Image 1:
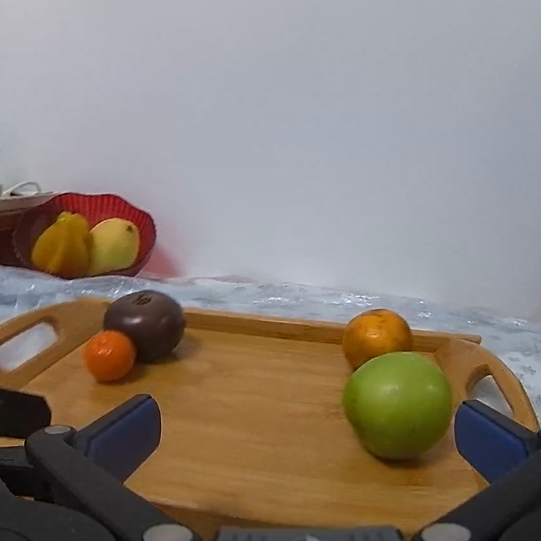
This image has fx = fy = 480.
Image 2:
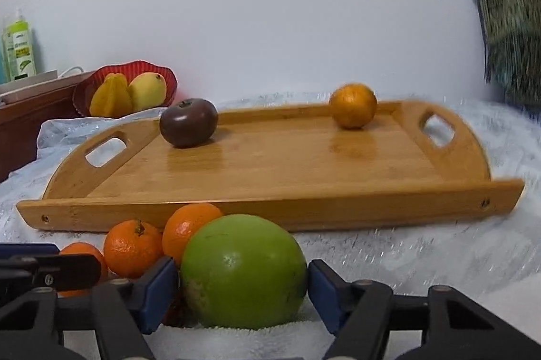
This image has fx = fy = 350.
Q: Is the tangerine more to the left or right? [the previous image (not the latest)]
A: right
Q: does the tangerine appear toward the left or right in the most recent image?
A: left
